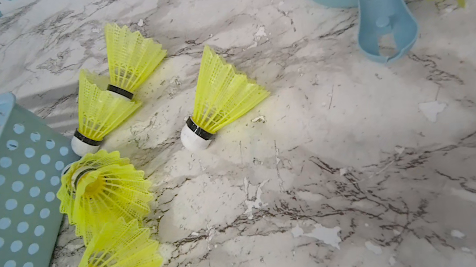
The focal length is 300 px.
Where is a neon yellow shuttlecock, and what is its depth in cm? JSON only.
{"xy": [135, 53], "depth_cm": 30.6}
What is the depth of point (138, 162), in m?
0.293
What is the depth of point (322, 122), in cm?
23.2
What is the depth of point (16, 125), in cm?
25.6
